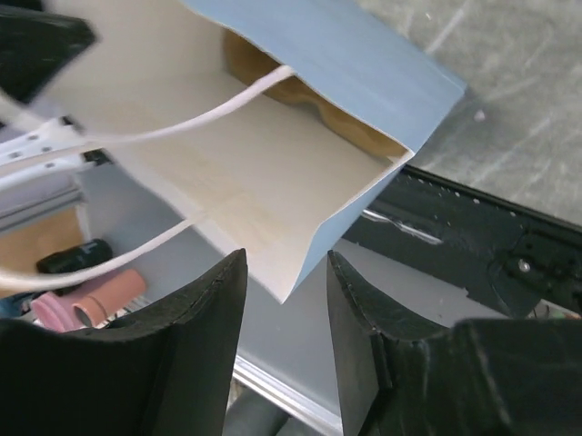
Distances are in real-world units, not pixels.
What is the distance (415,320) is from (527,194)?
13.90 inches

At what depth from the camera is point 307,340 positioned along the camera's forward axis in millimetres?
616

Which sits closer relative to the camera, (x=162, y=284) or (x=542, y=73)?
(x=542, y=73)

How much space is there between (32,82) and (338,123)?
25.6 centimetres

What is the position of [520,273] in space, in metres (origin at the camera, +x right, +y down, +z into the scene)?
(0.244, 0.063, 0.388)

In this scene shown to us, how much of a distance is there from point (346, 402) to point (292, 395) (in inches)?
27.46

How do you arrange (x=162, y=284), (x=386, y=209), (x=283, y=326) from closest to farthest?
1. (x=386, y=209)
2. (x=283, y=326)
3. (x=162, y=284)

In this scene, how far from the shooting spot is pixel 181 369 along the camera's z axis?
0.071 m

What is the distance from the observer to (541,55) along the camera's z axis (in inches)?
12.20

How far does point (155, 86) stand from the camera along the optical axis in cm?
30.2

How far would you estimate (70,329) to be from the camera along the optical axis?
74.2 centimetres

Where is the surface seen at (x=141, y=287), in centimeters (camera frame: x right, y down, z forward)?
(-35.2, 16.1, 80.1)

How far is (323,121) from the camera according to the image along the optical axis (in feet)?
1.245

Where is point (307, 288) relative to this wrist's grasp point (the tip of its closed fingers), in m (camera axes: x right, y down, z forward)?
(0.021, 0.095, 0.414)

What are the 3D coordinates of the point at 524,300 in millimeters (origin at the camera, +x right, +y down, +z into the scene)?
(256, 95, 401)

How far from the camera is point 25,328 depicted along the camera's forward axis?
0.119 ft

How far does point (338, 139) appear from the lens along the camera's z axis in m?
0.378

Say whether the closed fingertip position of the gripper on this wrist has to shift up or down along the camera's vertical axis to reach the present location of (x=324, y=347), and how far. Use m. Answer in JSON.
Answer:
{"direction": "down", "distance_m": 0.204}

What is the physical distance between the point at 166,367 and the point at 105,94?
26.8 cm

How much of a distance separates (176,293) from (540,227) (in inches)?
15.38

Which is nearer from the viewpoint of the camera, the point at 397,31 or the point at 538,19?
the point at 538,19

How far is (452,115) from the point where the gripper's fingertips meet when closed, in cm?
29.5

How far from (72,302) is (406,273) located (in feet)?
2.179

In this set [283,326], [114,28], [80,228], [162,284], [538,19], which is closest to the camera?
[114,28]

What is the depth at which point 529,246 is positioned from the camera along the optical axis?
0.373 m

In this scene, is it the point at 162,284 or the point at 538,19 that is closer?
the point at 538,19

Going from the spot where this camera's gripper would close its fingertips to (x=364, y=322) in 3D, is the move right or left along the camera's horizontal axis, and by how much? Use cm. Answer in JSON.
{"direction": "right", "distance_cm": 2.0}
